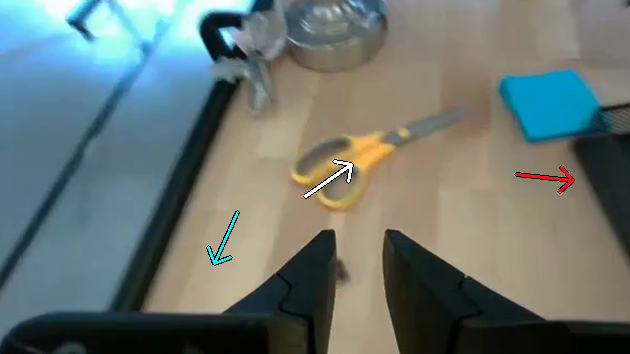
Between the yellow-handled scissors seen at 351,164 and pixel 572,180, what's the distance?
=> 194 millimeters.
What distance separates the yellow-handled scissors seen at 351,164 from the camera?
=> 335 millimeters.
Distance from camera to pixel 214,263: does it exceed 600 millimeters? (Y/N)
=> N.
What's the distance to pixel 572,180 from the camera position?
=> 295 millimeters.
